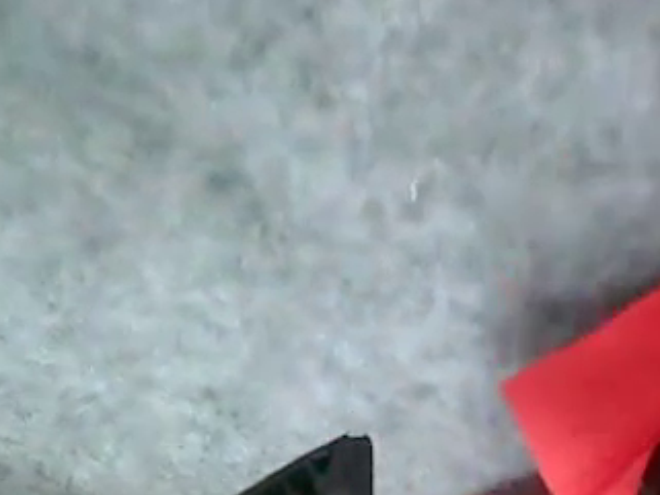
Q1. Give me the range from the camera to point (342, 424). (Unit: cm)
A1. Roughly 16.3 centimetres

Q2. Give me the range from the camera to point (134, 79). (Unit: cm)
A2. Roughly 12.5 centimetres

Q3. Give me the range from the camera to point (336, 54). (Unit: cm)
A3. Roughly 11.4 centimetres

Q4. Give me the range from the camera to point (525, 79). (Unit: cm)
A4. Roughly 10.9 centimetres

